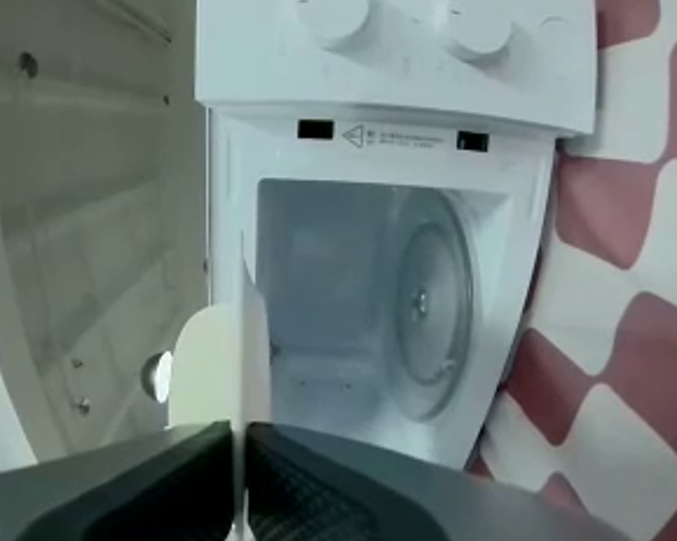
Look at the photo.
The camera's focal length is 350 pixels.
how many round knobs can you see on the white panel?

two knobs

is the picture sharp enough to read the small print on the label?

no, the image is too soft and blurry to read the small print.

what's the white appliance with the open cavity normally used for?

it's normally used for heating up food.

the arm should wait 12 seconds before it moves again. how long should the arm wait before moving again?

it should wait 12 seconds.

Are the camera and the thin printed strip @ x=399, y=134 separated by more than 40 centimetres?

No.

